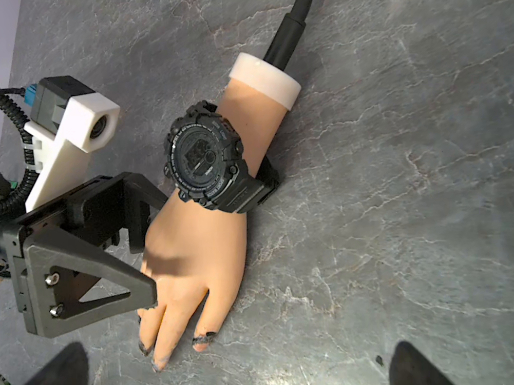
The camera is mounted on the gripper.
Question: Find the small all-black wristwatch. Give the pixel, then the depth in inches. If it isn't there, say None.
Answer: 204,159, 8 inches

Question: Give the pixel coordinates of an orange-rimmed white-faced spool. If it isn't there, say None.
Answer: None

